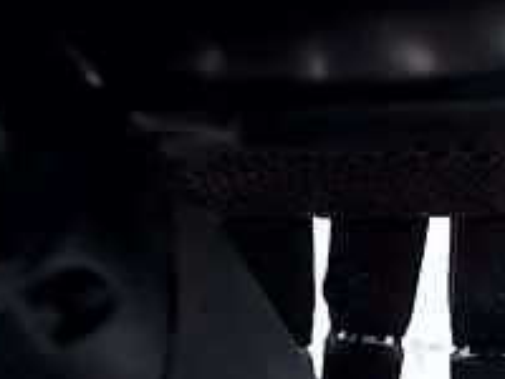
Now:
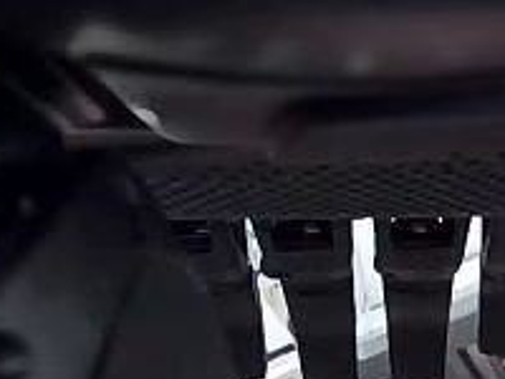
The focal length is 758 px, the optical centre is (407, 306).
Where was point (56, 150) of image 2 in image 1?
moved
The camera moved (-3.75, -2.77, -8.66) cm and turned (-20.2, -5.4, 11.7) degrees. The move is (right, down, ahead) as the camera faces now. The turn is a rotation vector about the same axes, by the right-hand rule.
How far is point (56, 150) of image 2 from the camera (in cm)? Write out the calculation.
Match in image 1: it moved, so can't triangulate
Estimated depth ≈ 5.5 cm
